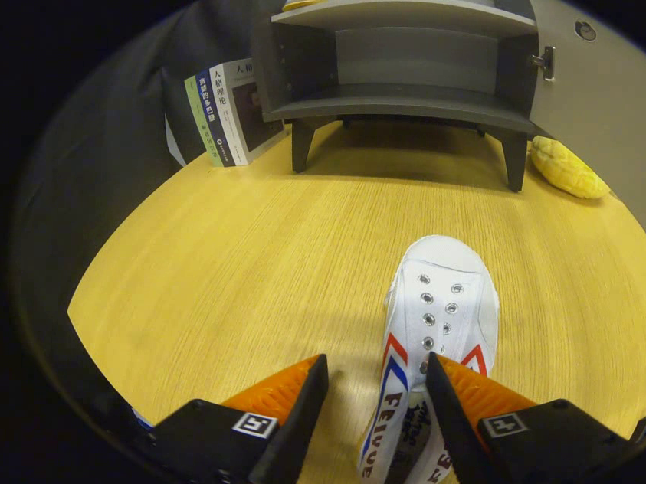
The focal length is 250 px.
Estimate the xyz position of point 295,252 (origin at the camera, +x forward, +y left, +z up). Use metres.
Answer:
(0.255, 0.028, -0.012)

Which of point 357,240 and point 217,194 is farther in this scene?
point 217,194

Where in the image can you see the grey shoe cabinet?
[408, 60]

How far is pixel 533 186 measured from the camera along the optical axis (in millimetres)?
254

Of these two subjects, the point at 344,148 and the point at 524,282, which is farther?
the point at 344,148

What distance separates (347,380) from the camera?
0.159 meters

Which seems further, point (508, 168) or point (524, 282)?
point (508, 168)

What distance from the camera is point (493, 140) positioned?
36.2 cm

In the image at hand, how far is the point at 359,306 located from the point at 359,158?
25.9 cm

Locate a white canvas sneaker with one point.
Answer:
(440, 312)

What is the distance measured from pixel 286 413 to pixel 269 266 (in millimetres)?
179

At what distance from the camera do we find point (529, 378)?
11.3cm

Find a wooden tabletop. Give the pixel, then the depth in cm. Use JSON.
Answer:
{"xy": [231, 282], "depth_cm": 24.8}

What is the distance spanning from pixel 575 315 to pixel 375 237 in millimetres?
218

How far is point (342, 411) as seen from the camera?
0.143 metres

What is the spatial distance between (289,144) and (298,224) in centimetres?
25.5

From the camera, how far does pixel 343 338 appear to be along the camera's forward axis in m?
0.182

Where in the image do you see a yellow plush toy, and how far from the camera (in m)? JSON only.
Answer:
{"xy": [567, 171], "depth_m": 0.222}

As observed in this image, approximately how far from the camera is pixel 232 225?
1.025 feet

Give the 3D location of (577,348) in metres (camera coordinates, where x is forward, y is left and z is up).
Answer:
(0.108, -0.207, -0.101)

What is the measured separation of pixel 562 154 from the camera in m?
0.225
